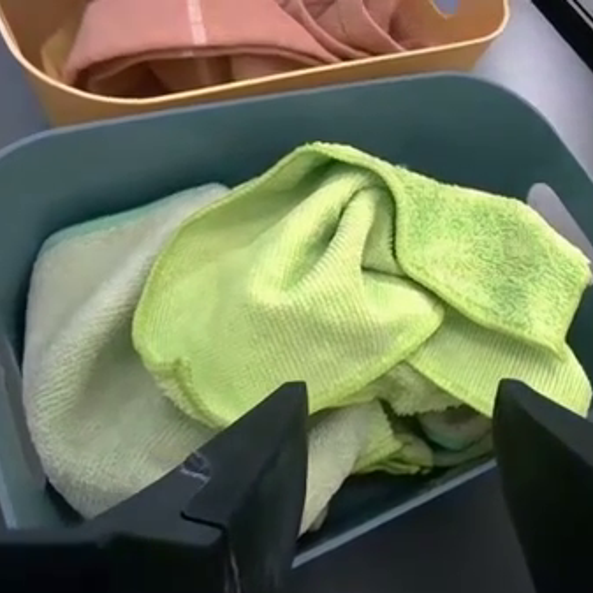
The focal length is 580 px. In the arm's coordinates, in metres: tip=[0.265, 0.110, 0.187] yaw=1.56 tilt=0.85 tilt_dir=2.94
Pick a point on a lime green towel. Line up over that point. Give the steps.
Lime green towel: pixel (384, 284)
Spot straight below the gripper: (298, 534)
Error right in the picture ≈ 0.015 m
Error up in the picture ≈ 0.078 m
Picture right, in the arm's axes = (cos(yaw), sin(yaw)) = (cos(1.56), sin(1.56)) = (0.011, 1.000)
Picture up, in the arm's axes = (-sin(yaw), cos(yaw)) = (-1.000, 0.011)
Move = error right × picture right + error up × picture up = 0.015 × (0.011, 1.000) + 0.078 × (-1.000, 0.011) = (-0.078, 0.016) m
Goal = tip + move = (0.265, 0.110) + (-0.078, 0.016) = (0.187, 0.126) m
Length of the move = √((-0.078)² + 0.016²) = 0.080 m
Lined up to begin with (within 0.02 m)? 0.080 ≥ 0.02, so no
